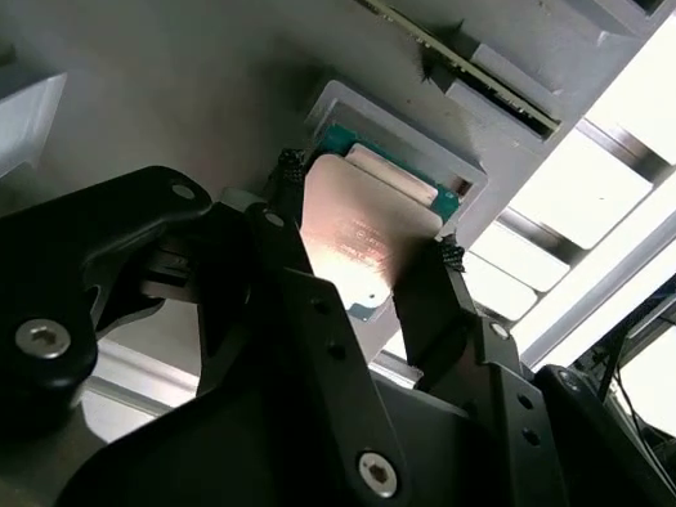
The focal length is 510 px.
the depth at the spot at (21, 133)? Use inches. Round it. It's roughly 6in from the lens.
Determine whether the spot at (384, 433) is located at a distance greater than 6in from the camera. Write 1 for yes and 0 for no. 0
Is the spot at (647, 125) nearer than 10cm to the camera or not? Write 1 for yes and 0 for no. 0
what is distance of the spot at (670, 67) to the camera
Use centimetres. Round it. It's roughly 16cm from the lens.
